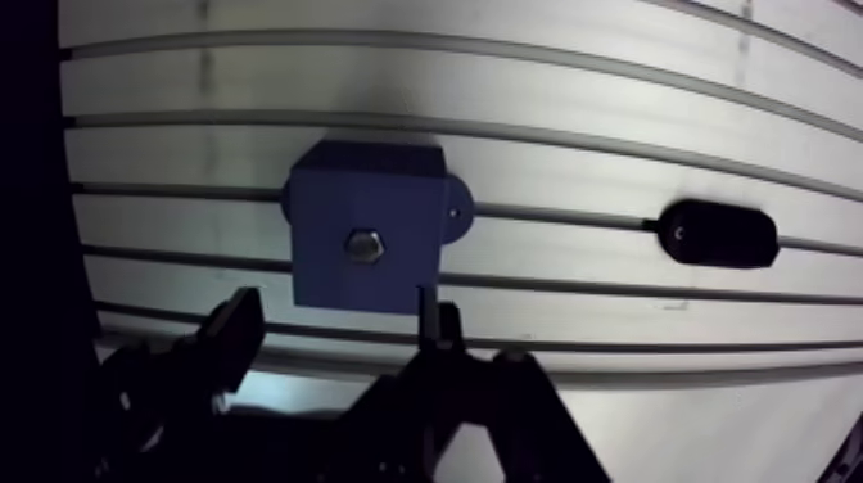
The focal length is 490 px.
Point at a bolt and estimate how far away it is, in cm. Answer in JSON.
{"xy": [364, 245], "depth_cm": 23.7}
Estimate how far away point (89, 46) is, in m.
0.26
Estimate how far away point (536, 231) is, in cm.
31.3
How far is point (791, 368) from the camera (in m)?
0.37
